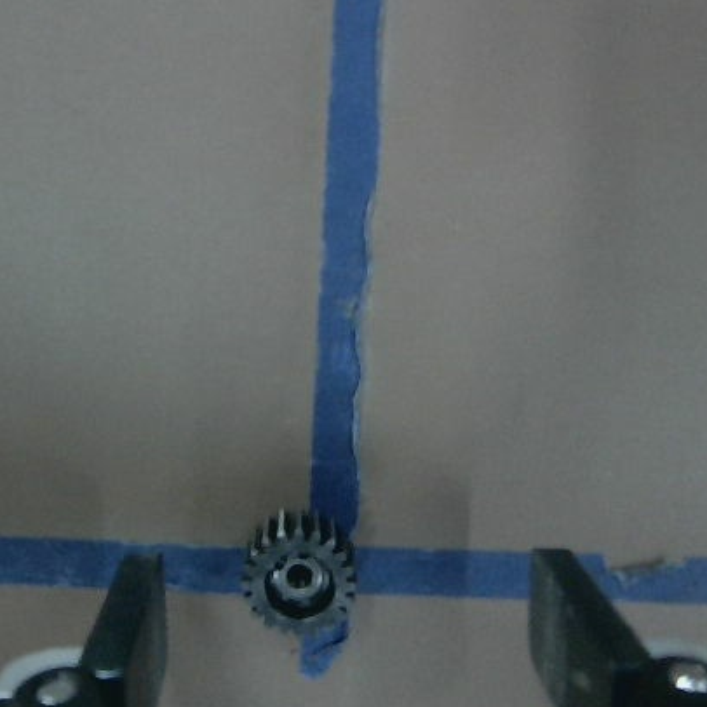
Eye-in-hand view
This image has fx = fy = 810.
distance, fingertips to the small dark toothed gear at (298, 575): 1 centimeter
